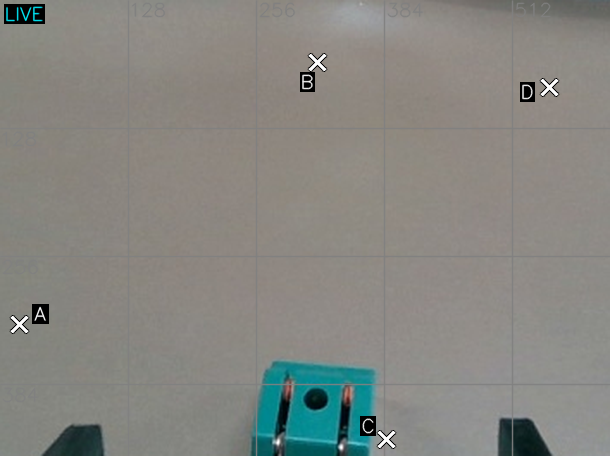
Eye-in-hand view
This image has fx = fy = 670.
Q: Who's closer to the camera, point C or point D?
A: point C
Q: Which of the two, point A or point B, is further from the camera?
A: point B
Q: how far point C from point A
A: 178 millimetres
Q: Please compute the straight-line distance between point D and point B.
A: 164 millimetres
